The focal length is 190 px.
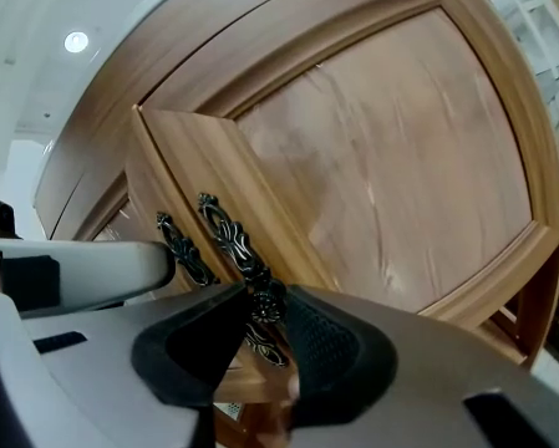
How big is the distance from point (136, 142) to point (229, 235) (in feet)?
0.304

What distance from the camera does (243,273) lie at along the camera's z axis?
10.9cm

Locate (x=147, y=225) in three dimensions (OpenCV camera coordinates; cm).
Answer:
(-9.5, 0.4, 11.9)

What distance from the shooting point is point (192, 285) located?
4.95 inches

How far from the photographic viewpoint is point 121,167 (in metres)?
0.111

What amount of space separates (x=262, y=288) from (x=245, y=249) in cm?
2.4

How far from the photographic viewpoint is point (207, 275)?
116mm

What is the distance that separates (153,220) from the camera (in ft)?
0.377

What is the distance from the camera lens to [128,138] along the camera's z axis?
103 millimetres

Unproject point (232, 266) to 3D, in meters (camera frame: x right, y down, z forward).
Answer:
(-0.028, 0.026, 0.111)

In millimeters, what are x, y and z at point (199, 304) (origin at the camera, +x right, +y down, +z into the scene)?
(-39, 41, 88)

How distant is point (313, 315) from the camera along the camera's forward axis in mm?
90

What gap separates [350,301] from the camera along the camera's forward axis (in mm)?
92

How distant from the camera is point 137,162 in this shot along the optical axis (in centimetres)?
10.5
